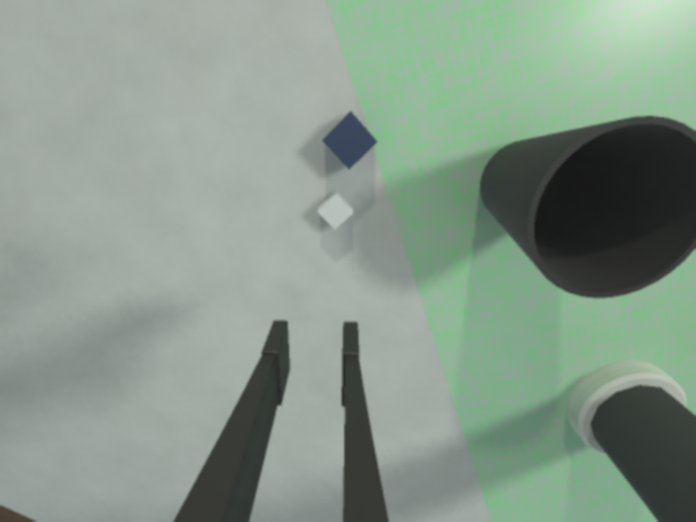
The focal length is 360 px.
Report the depth value at the block @ <335, 210>. Report lengths in inches. Roughly is fine.
10

Estimate the distance from the camera to the cube @ <350, 140>. Report lengths in inches. Roughly is fine.
9

The surface at <423, 322> — depth, in inches? Roughly is fine.
12

Can you tell how far the cup @ <600, 203> is from the camera, in inches? Roughly is fine.
9

Estimate the camera's range to the surface at <547, 176>. Report lengths in inches. Roughly is fine.
6

Can you tell how far the surface at <620, 246> is from the camera, in inches? Roughly is fine.
8

What's the depth of the surface at <568, 427> in this frame, in inches? Roughly is fine.
13

How far away from the viewer does the surface at <592, 215> sit, in inches? Roughly is fine.
9

